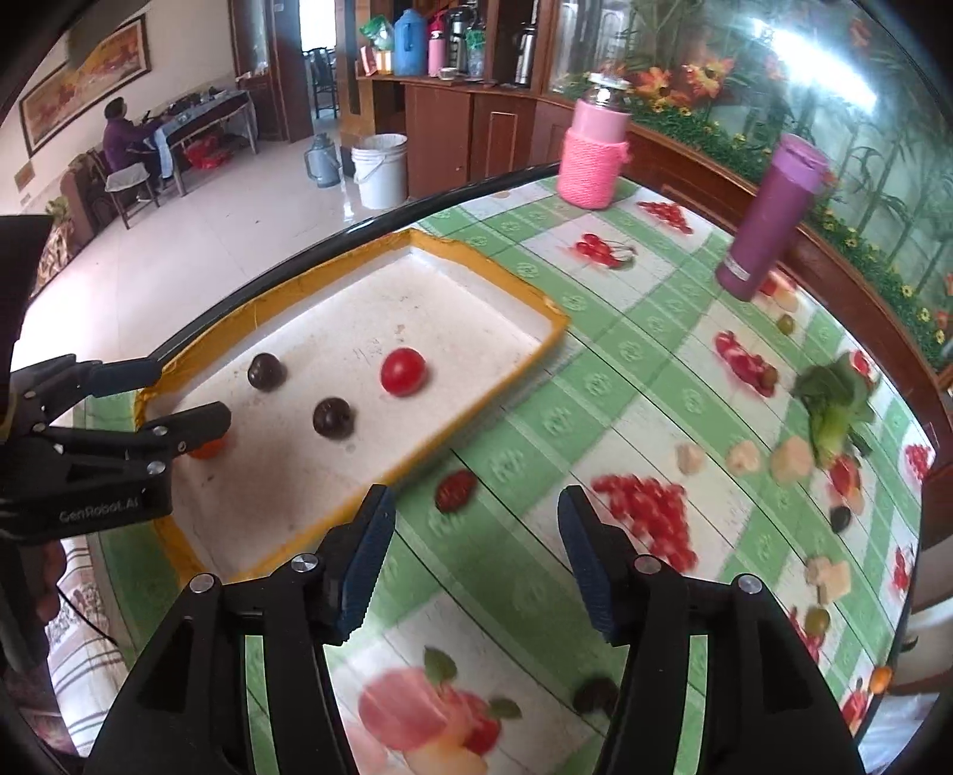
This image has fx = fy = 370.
How far should the jaws open to grab the red tomato at (405, 367)? I need it in centimetres. Use a full sentence.
In reality, the red tomato at (405, 367) is 3.0cm wide.
Tell me the distance from the viewpoint to the pink knitted jar. I need it in centimetres. Use a full sentence.
The camera sees the pink knitted jar at a depth of 36.5cm.
need distance the red tomato at (405, 367) to the pink knitted jar at (590, 165)
I need it in centimetres. Use a full sentence.
distance from the red tomato at (405, 367) to the pink knitted jar at (590, 165) is roughly 34.8cm
